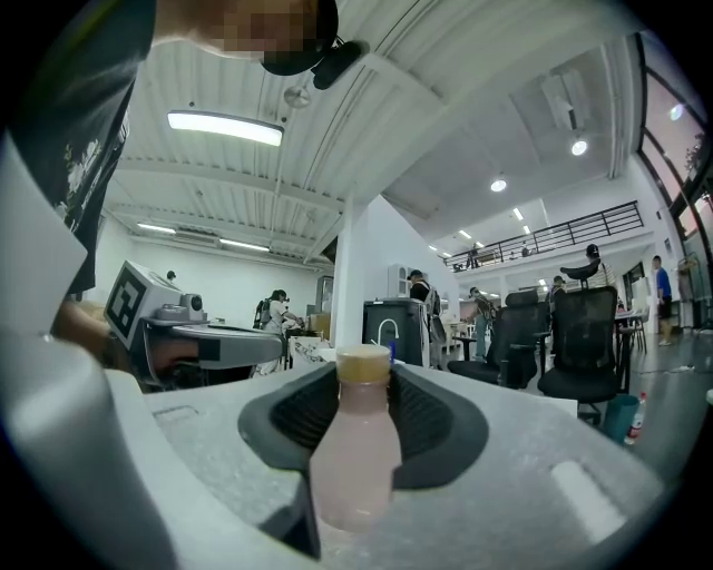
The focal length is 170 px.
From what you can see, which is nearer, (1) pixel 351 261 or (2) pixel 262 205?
(1) pixel 351 261

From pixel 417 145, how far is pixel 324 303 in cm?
319.5

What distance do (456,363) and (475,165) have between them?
6037mm

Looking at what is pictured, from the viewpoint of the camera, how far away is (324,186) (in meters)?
2.215

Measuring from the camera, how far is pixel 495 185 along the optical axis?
397.7 cm

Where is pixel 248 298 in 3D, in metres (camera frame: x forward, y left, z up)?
(4.248, 3.158, -0.506)

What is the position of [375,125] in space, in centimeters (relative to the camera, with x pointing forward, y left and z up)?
(128.5, -14.9, 151.4)

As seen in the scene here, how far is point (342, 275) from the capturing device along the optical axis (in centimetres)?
202.7

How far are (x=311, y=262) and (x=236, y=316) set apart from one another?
2.686m

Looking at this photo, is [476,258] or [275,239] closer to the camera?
[275,239]

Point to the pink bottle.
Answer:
[354,445]

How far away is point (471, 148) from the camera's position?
11.854 feet

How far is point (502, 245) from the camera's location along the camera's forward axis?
508.7cm

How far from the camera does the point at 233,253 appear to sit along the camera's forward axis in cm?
407.7

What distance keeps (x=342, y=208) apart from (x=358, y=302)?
1513 millimetres

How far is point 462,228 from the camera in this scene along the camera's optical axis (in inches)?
254.01

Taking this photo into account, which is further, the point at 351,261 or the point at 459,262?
the point at 459,262

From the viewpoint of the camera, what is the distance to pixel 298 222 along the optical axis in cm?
317.9
